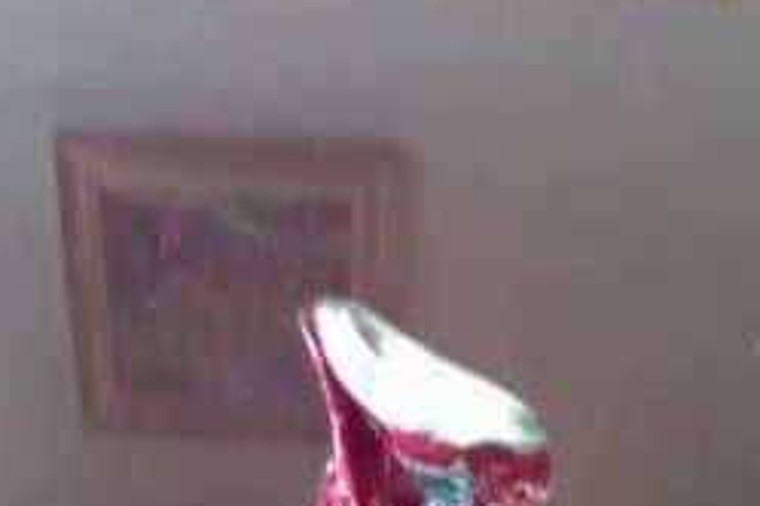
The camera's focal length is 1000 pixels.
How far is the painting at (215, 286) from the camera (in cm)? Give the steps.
True span ~ 13.2 cm
Edges: (68, 283), (406, 291)
Span in the image = sqrt((406 - 68)**2 + (291 - 283)**2) = 338 px
Depth = focal length * true span / span in the image = 1000 * 13.2 / 338 = 39.1 cm
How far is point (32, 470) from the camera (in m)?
0.321
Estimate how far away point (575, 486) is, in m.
0.315
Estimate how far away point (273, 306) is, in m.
0.379
